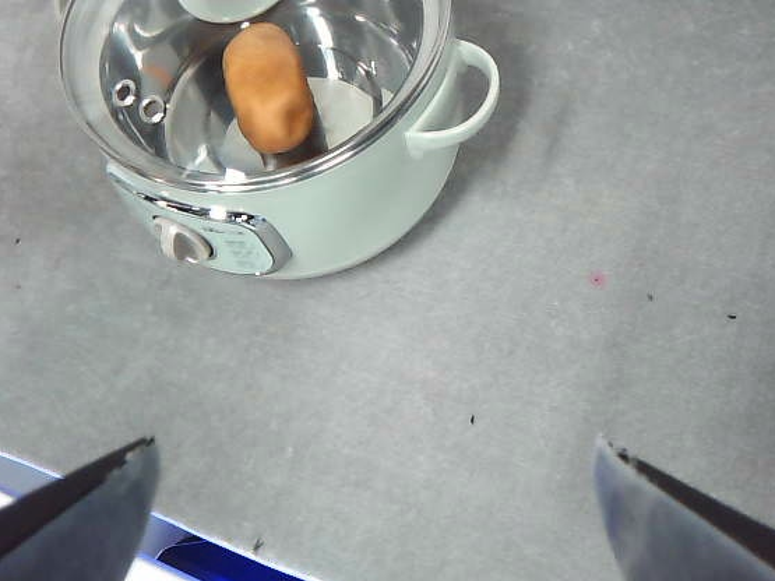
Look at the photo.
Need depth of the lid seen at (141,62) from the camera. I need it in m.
Approximately 0.419 metres.
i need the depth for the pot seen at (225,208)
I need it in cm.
Approximately 36.0 centimetres.
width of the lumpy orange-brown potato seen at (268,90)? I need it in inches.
Approximately 2.0 inches.
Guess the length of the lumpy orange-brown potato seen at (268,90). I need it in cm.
Approximately 8.4 centimetres.
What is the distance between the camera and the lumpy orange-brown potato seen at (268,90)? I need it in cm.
Approximately 39.5 centimetres.
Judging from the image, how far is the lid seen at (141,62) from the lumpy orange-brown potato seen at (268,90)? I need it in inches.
Approximately 3.8 inches.
